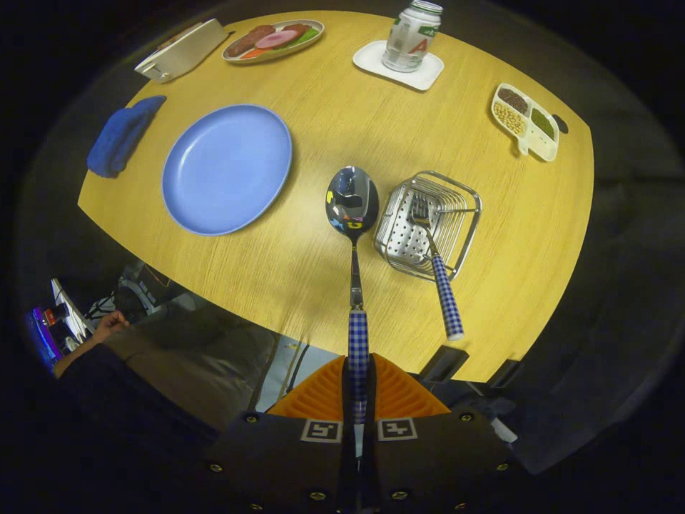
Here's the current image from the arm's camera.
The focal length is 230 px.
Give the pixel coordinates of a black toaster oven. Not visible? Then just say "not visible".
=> not visible
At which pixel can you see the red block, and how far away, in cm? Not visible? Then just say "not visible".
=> not visible
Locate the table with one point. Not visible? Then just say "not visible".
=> 341,121
